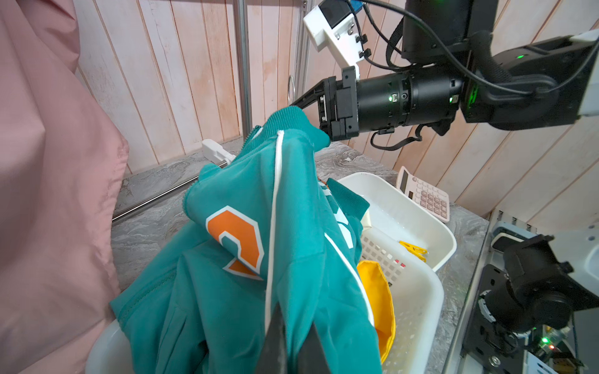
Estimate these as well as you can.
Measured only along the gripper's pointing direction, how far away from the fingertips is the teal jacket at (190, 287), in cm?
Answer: approx. 5.9 cm
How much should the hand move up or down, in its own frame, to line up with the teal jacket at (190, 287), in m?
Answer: down: 0.057 m
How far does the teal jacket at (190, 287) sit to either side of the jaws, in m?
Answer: left: 0.086 m
